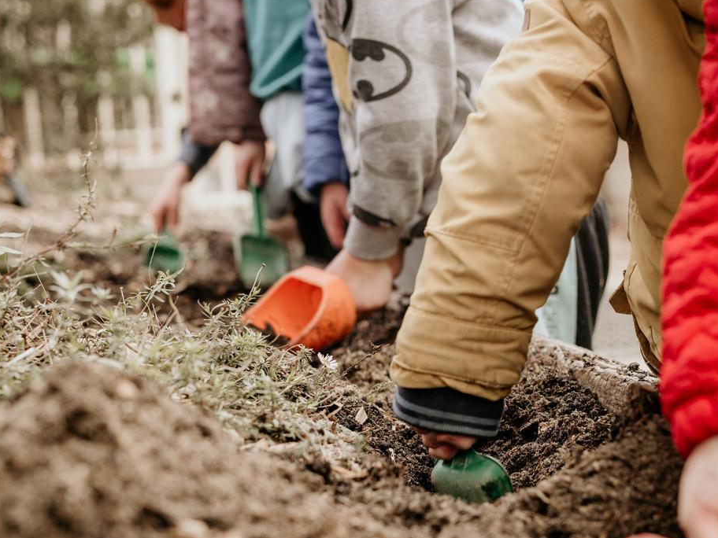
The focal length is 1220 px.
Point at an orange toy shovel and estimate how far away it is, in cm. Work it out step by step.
Pixel: (305, 308)
Opposite edges: (243, 315), (354, 306)
Span in pixels = √((354 − 243)² + (315 − 306)²) = 111 px
True span ≈ 11.3 cm
Distance from the camera = focal length × true span ÷ span in pixels = 1220 × 11.3 ÷ 111 = 124.2 cm
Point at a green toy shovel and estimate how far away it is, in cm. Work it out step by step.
Pixel: (260, 251)
Opposite edges: (252, 184), (263, 285)
Span in pixels = √((263 − 252)² + (285 − 184)²) = 102 px
True span ≈ 14.0 cm
Distance from the camera = focal length × true span ÷ span in pixels = 1220 × 14.0 ÷ 102 = 167.5 cm
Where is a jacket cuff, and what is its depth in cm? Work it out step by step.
Pixel: (449, 411)
Opposite edges: (393, 402), (501, 420)
Span in pixels = √((501 − 393)² + (420 − 402)²) = 109 px
True span ≈ 7.6 cm
Distance from the camera = focal length × true span ÷ span in pixels = 1220 × 7.6 ÷ 109 = 85.1 cm
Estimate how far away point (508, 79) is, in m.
0.850
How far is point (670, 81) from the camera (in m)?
0.837
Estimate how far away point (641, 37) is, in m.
0.835
